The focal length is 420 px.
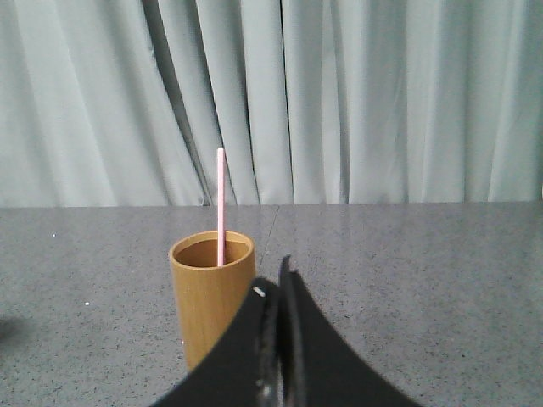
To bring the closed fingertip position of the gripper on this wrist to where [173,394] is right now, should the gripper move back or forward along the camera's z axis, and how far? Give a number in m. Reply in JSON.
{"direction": "back", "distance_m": 0.052}

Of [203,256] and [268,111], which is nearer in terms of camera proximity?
[203,256]

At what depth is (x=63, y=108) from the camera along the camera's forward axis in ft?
2.809

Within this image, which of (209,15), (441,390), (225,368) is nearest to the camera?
(225,368)

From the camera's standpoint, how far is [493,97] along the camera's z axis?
72.8 centimetres

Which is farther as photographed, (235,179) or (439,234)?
(235,179)

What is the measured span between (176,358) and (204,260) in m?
0.110

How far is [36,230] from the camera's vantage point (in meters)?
0.811

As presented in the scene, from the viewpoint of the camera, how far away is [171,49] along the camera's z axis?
759 millimetres

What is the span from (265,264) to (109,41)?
501 millimetres

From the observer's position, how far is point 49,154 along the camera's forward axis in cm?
89.4

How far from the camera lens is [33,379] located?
436 mm

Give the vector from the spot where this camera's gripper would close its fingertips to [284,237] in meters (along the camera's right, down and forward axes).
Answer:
(0.024, 0.042, 0.587)

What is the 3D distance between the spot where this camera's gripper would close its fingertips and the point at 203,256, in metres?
0.334

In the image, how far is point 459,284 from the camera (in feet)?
1.778

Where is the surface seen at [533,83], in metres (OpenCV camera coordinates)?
(0.438, -0.183, 0.698)

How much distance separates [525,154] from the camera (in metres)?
0.744

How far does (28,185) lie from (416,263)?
808 millimetres

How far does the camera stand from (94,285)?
60.6cm

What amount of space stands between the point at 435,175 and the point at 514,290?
0.304 metres

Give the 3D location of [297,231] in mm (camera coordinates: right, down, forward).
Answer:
(49, 65, 725)

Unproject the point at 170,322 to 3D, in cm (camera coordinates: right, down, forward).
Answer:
(-12.0, 15.6, 50.9)

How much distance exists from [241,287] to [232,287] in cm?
1.0

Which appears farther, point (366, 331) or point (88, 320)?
point (88, 320)

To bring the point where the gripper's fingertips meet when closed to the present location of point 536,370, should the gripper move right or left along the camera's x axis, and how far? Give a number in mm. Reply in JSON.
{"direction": "right", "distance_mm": 251}

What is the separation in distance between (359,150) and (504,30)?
299 mm

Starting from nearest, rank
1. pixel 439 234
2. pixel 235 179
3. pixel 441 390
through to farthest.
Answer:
pixel 441 390, pixel 439 234, pixel 235 179
